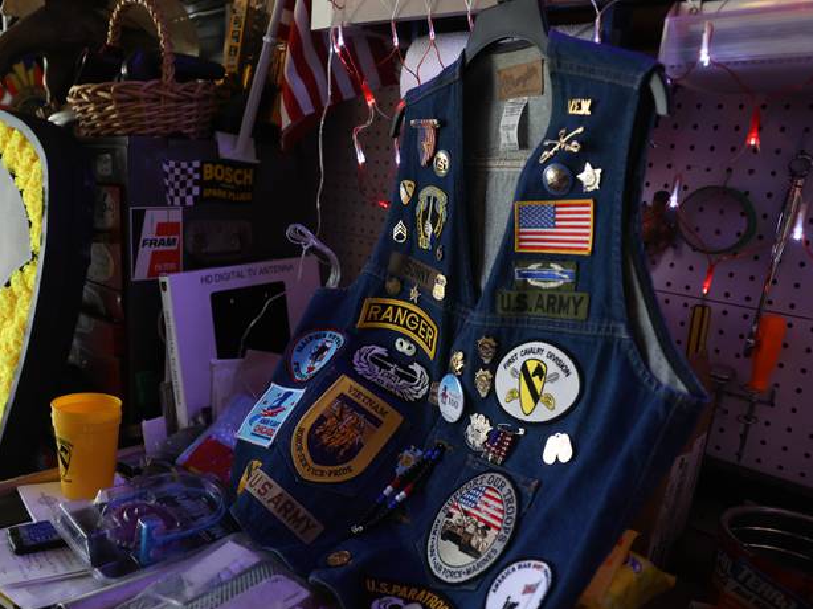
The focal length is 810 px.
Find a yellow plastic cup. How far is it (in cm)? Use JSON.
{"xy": [86, 441], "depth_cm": 101.4}
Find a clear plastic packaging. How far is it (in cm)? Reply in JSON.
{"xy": [142, 522], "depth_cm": 90.9}
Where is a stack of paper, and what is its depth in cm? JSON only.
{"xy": [35, 572], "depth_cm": 86.0}
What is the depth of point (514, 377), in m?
0.817
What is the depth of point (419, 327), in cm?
93.8
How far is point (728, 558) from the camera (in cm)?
80.0
